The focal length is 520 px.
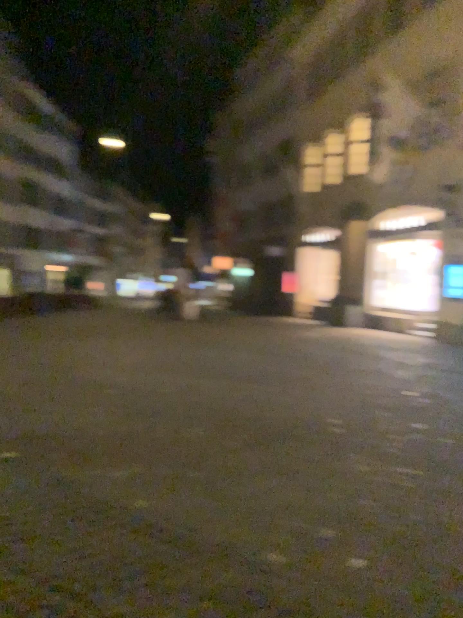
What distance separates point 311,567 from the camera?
2736 mm

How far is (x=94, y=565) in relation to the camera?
2721mm

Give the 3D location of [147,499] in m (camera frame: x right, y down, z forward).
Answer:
(-0.56, 1.32, 3.49)

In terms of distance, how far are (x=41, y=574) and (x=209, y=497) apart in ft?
4.00

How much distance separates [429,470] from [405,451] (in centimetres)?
43

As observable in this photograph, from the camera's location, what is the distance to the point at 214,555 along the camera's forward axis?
2.83 meters

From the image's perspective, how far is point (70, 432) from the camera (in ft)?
15.8

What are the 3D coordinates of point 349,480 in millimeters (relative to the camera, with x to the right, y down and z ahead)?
(882, 1318, 3865)

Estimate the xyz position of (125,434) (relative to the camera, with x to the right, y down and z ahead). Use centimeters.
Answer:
(-96, 121, 477)

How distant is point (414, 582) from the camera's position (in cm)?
264

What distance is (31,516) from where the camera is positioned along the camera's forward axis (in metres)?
3.26

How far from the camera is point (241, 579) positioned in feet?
8.59

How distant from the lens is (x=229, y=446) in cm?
454

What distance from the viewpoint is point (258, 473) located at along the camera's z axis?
13.0 ft
